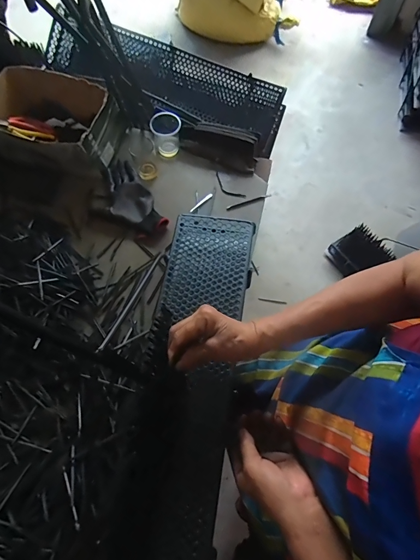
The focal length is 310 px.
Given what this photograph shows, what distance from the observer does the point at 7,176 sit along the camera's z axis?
796mm

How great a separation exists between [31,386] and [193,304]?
32.3cm

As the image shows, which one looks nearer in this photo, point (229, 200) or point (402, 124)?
point (229, 200)

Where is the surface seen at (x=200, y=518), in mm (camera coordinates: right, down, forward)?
(-12, 316, 409)

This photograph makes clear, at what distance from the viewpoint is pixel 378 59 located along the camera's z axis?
177.2 centimetres

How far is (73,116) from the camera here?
0.802 metres

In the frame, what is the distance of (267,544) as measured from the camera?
0.443m

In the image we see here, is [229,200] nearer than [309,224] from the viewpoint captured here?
Yes

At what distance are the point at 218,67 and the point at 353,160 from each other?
2.979 feet

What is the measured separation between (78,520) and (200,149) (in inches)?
30.23

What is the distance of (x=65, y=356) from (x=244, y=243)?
0.385 metres

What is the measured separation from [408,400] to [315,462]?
0.175 metres

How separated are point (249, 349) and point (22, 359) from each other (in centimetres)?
42.4

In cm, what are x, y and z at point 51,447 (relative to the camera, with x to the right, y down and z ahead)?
(-26.1, 27.7, 51.2)

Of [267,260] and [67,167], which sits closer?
[67,167]

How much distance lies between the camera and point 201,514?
413 mm

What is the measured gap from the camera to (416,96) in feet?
4.599

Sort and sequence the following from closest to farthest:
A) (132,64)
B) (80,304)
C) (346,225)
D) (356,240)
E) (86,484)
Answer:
(86,484) → (80,304) → (132,64) → (356,240) → (346,225)

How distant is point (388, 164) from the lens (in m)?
1.432

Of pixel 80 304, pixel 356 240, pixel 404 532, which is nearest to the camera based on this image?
pixel 404 532

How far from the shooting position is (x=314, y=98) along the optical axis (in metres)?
1.645

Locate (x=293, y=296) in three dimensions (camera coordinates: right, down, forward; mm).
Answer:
(326, 64, 1220)

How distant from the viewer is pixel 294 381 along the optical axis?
1.591ft
